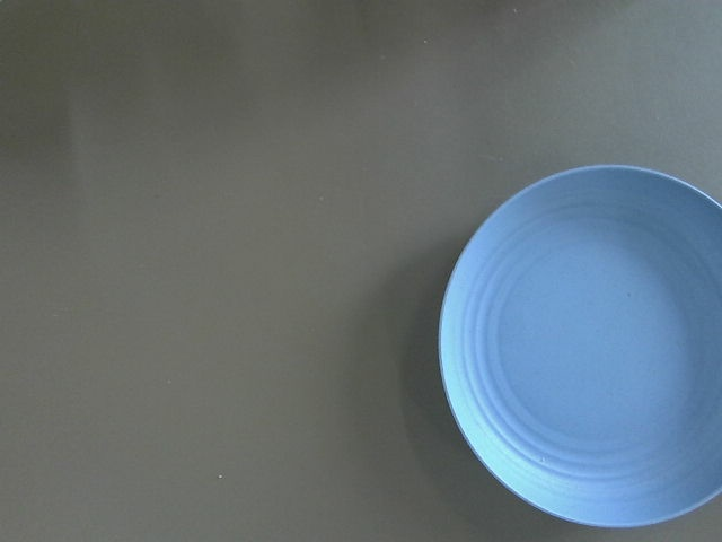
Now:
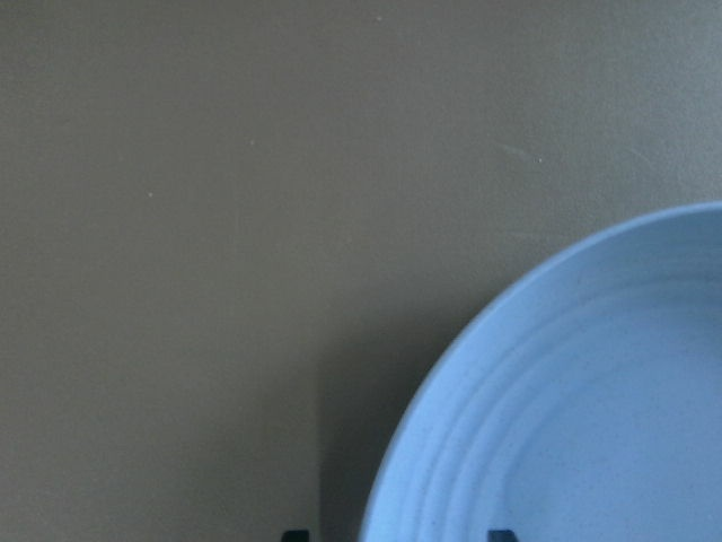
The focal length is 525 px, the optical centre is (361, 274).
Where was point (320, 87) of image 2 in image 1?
[392, 138]
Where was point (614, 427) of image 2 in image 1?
[551, 281]
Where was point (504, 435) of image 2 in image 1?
[498, 289]
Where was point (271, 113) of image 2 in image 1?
[371, 154]
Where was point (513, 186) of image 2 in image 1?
[489, 173]
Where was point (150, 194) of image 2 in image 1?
[321, 198]
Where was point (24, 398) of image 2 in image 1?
[278, 297]
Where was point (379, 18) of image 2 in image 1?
[415, 102]
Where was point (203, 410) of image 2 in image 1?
[358, 294]
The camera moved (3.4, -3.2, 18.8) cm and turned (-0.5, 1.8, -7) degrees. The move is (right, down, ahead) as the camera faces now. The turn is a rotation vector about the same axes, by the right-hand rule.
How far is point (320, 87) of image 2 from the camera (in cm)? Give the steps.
Match in image 1: (392, 138)
Lens distortion: small
With the camera's turn undone = (392, 138) rotated by (0.5, -1.8, 7) degrees = (392, 137)
Disparity in x = 392 - 320 = 72 px
Pixels from centre = 392 - 361 = 31 px
Depth = (focal length * move right - pixels from centre * move ahead) / disparity = (525 * 3.4 - 31 * 18.8) / 72 = (1785 - 582.8) / 72 = 1202.2 / 72 = 16.7 cm
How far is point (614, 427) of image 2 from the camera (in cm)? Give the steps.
Match in image 1: (551, 281)
Lens distortion: small
With the camera's turn undone = (551, 281) rotated by (0.5, -1.8, 7) degrees = (531, 298)
Disparity in y = 298 - 427 = -129 px
Pixels from centre = 298 - 274 = 24 px
Depth = (focal length * move down - pixels from centre * move ahead) / disparity = (525 * (-3.2) - 24 * 18.8) / (-129) = (-1680 - 451.2) / (-129) = -2131.2 / (-129) = 16.5 cm
